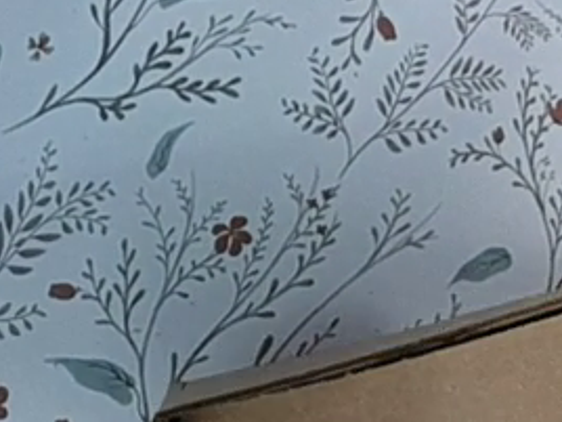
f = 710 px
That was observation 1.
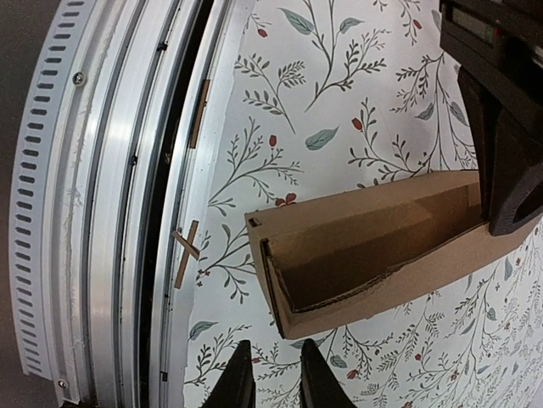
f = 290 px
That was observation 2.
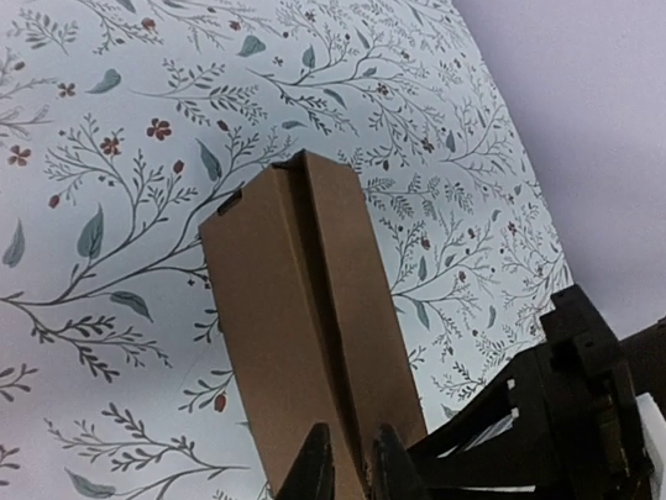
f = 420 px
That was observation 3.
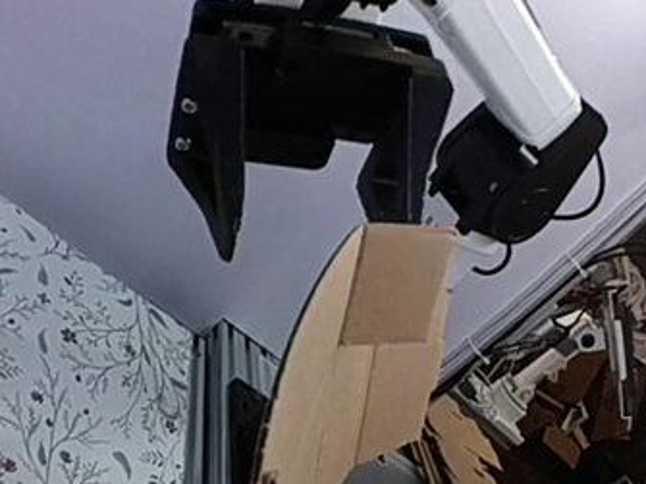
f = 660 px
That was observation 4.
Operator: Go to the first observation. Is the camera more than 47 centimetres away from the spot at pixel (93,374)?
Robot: No.
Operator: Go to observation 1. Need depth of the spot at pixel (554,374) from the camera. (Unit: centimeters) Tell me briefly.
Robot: The distance between the lens and the spot at pixel (554,374) is 15.9 centimetres.
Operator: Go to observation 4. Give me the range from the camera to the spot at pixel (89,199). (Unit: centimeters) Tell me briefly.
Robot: Seen from the camera, the spot at pixel (89,199) lies at a depth of 73.5 centimetres.
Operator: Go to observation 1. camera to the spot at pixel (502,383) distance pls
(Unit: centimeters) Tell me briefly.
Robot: Measured from the camera, the spot at pixel (502,383) is 15.7 centimetres away.
